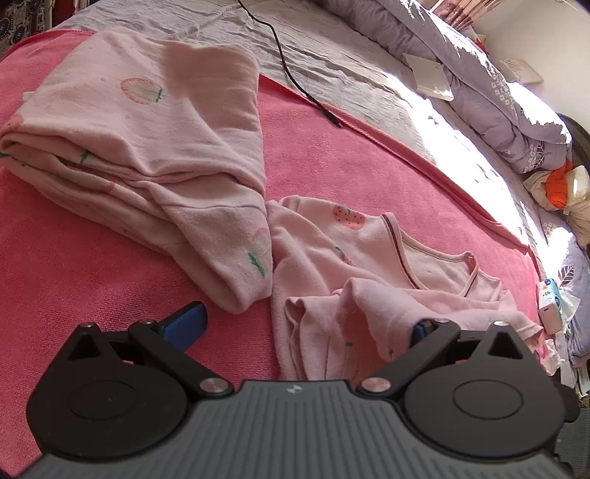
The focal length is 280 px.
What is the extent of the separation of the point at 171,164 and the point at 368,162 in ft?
0.764

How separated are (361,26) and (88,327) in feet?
2.800

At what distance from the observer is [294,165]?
24.6 cm

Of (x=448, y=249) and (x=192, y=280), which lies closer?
(x=192, y=280)

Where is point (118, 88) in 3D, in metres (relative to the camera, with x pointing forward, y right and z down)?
(0.141, -0.125, -0.106)

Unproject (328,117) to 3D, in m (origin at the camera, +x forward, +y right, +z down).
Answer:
(0.311, 0.038, -0.148)

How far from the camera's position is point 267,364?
6.22 inches

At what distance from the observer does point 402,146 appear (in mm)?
357

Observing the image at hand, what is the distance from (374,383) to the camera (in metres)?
0.061

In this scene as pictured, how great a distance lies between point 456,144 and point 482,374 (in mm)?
671

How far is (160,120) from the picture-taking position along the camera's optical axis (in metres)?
0.164

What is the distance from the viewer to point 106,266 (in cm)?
13.3

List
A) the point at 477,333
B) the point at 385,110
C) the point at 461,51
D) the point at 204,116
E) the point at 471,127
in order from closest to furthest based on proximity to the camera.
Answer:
the point at 477,333 → the point at 204,116 → the point at 385,110 → the point at 461,51 → the point at 471,127

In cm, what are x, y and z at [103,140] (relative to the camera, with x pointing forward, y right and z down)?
(11.9, -10.9, -5.6)

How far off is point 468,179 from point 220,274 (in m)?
0.578

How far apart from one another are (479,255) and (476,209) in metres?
0.100

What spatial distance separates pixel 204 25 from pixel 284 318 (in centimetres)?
41.1

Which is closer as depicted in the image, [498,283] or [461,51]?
[498,283]

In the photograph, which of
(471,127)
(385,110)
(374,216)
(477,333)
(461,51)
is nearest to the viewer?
(477,333)

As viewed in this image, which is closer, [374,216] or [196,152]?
[196,152]

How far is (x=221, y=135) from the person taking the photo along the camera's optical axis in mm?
182

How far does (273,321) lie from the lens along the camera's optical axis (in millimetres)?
166

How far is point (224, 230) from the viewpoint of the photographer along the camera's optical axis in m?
0.148
